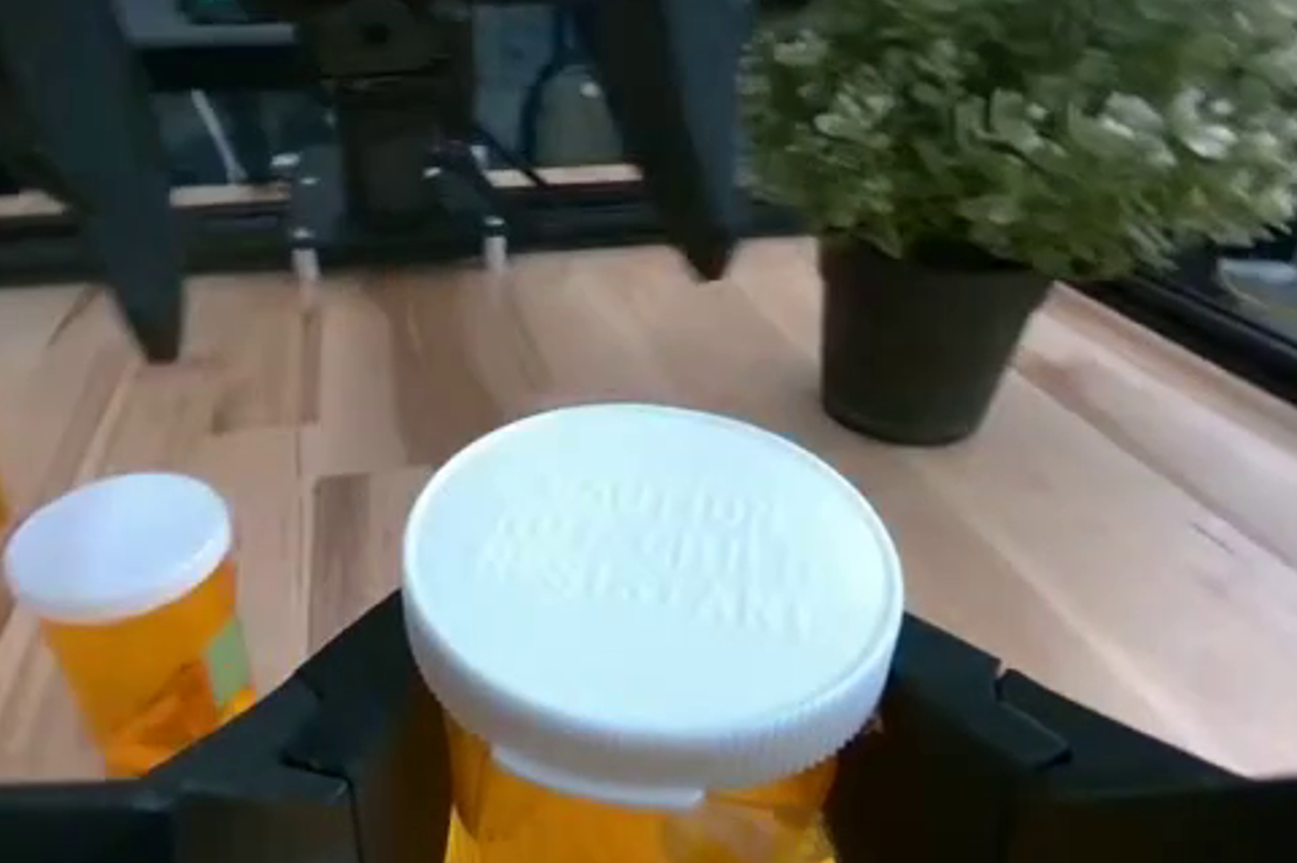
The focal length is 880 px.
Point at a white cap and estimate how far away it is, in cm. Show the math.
Position in the image: (653, 573)
Edge pixels: (408, 606), (901, 606)
Size in pixels = 901 - 408 = 493 px
Physical size: about 4.0 cm
Depth = focal length * physical size / size in pixels = 880 * 4.0 / 493 = 7.1 cm
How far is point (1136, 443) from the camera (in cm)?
34.7
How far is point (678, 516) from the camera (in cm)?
8.0
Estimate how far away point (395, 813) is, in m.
0.071
